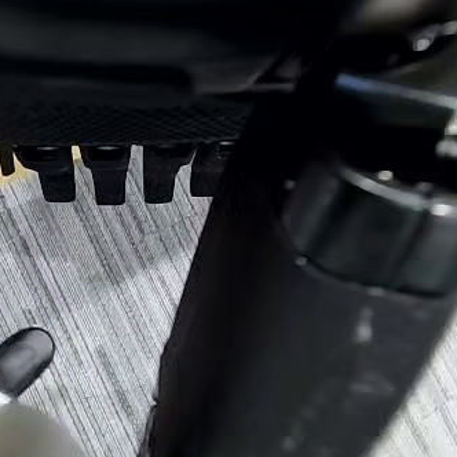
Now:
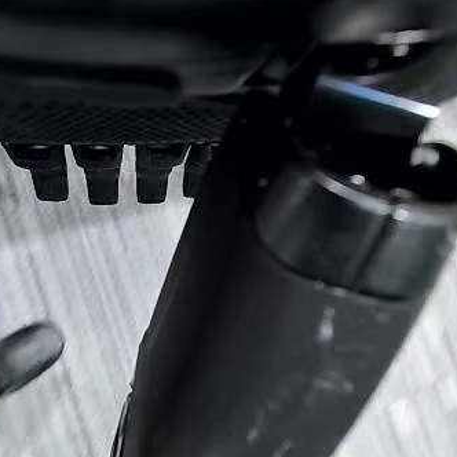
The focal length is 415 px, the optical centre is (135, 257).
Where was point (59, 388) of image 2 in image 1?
hidden
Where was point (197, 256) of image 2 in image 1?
on the gripper
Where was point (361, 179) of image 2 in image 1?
on the gripper
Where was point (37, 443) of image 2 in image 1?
hidden
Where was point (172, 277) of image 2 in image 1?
on the gripper
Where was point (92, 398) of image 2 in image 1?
hidden
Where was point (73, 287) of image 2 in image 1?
hidden
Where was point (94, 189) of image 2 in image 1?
on the gripper
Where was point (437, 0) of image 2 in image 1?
on the gripper
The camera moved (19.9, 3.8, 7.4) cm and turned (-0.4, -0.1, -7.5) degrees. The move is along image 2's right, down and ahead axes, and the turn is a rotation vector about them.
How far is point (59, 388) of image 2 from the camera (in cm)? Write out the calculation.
Match in image 1: hidden, so can't triangulate
Depth ≈ 60.3 cm
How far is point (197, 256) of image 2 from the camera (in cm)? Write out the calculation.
Match in image 1: it moves with the camera, so can't triangulate
Depth ≈ 6.2 cm
